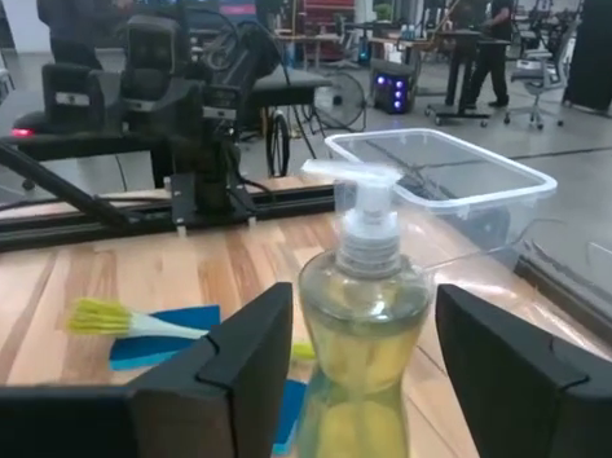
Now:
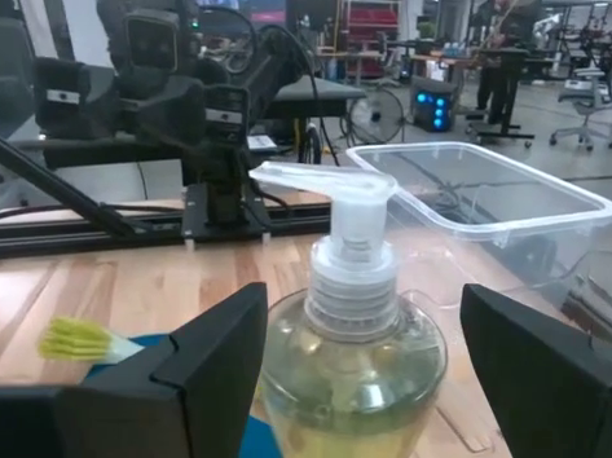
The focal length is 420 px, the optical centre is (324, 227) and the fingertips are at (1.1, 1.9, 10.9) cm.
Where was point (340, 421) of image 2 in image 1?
[365, 328]
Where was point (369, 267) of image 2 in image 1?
[382, 228]
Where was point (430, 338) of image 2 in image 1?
[420, 280]
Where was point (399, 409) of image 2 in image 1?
[401, 321]
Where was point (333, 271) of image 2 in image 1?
[358, 231]
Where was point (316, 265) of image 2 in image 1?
[346, 228]
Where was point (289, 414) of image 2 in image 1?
[333, 328]
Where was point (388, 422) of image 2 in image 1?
[395, 328]
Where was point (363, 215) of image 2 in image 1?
[377, 194]
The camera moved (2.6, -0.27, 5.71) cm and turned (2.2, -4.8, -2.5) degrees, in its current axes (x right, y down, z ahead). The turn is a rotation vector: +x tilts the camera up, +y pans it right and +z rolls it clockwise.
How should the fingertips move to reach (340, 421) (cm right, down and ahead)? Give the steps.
Match in image 1: (365, 328)
Lens distortion: small
Corrected for the turn = (365, 328) rotated by (-2.2, 4.8, 2.5) degrees = (397, 349)
Parallax in y = 349 − 421 = -72 px
Pixels from centre = 349 − 227 = 122 px
Depth = (focal length × move down − pixels from centre × move ahead) ÷ parallax = (420 × (-0.27) − 122 × 5.71) ÷ (-72) = (-113.4 − 696.62) ÷ (-72) = -810.02 ÷ (-72) = 11.3 cm
Right of the camera = (x − centre x) × depth ÷ focal length = (340 − 324) × 11.3 ÷ 420 = 0.4 cm
Down from the camera = (y − centre y) × depth ÷ focal length = (421 − 227) × 11.3 ÷ 420 = 5.2 cm
From the fingertips = (right, down, depth) − fingertips = (0.4, 5.2, 11.3) − (1.1, 1.9, 10.9) = (-0.7, 3.3, 0.4) cm
Between the fingers? no
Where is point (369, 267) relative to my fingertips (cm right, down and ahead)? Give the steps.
Match in image 1: (382, 228)
Lens distortion: small
Corrected for the turn = (382, 228) rotated by (-2.2, 4.8, 2.5) degrees = (418, 248)
Parallax in x = 418 − 369 = 49 px
Pixels from centre = 418 − 324 = 94 px
Depth = (focal length × move right − pixels from centre × move ahead) ÷ parallax = (420 × 2.6 − 94 × 5.71) ÷ 49 = (1092 − 536.74) ÷ 49 = 555.26 ÷ 49 = 11.3 cm
Right of the camera = (x − centre x) × depth ÷ focal length = (369 − 324) × 11.3 ÷ 420 = 1.2 cm
Down from the camera = (y − centre y) × depth ÷ focal length = (267 − 227) × 11.3 ÷ 420 = 1.1 cm
From the fingertips = (right, down, depth) − fingertips = (1.2, 1.1, 11.3) − (1.1, 1.9, 10.9) = (0.1, -0.8, 0.4) cm
Between the fingers? maybe
